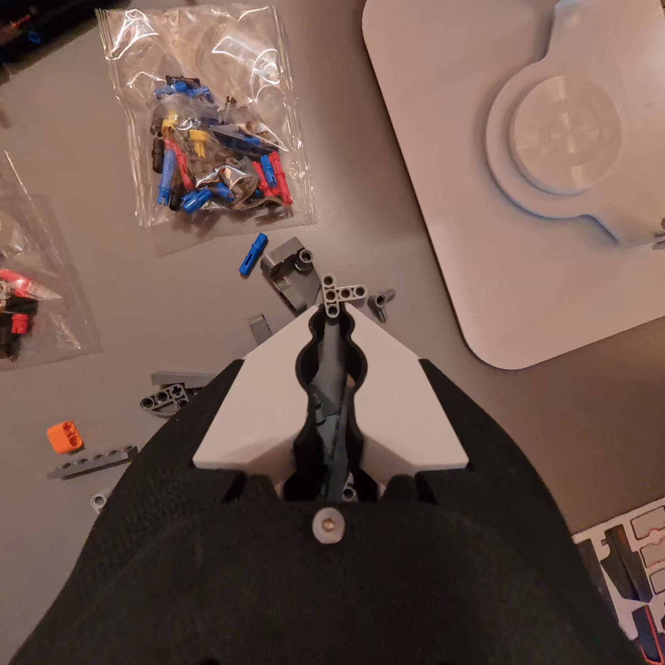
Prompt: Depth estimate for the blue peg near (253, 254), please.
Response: 14.8 cm

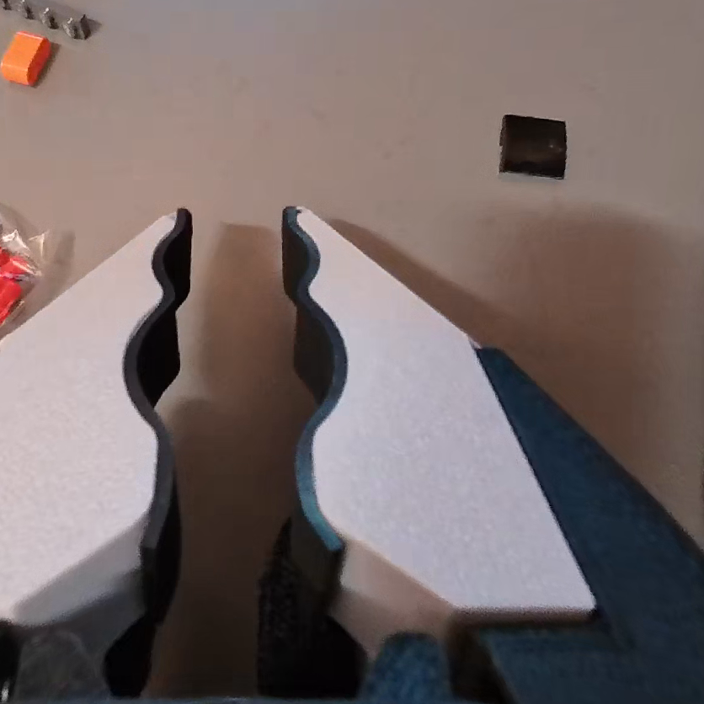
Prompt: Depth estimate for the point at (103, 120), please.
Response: 17.4 cm

